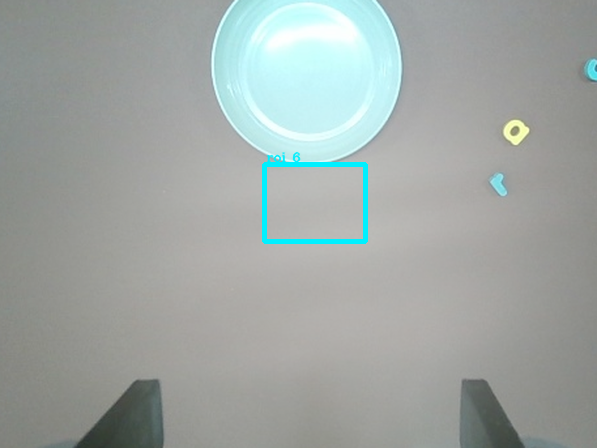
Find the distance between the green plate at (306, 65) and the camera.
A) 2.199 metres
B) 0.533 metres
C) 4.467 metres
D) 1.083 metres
B
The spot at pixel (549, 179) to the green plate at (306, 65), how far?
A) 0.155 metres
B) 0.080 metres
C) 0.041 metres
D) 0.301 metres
D
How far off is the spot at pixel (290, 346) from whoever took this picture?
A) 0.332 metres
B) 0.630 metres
B
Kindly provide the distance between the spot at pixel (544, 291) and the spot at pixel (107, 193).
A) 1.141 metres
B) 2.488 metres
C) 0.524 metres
C
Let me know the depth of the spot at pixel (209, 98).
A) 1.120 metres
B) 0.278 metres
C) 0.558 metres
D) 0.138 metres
C
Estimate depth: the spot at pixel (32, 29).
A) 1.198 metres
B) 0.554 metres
B
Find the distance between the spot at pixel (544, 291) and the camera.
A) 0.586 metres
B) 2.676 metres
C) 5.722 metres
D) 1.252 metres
A
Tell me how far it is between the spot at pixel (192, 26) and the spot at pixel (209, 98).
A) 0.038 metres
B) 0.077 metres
B
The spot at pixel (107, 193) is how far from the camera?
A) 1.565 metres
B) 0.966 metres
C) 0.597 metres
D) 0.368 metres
C
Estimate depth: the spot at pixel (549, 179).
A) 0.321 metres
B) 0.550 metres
B
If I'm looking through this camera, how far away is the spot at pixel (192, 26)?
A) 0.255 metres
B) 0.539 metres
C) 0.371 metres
B
